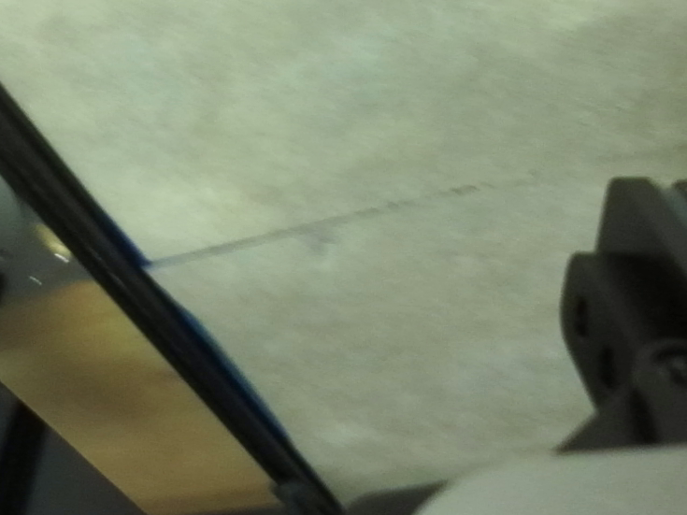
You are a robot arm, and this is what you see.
Tell me if the point at (157, 58) is nearer to the camera than 200 millimeters.
Answer: no
What's the z-distance of the point at (640, 430) from the camera? Tell me briefly.
Answer: The depth of the point at (640, 430) is 113 millimeters.
Estimate the real-world distance between the point at (616, 145) and the point at (70, 308). Tell me briefly.
Answer: The estimated distance from the point at (70, 308) to the point at (616, 145) is 315 millimeters.
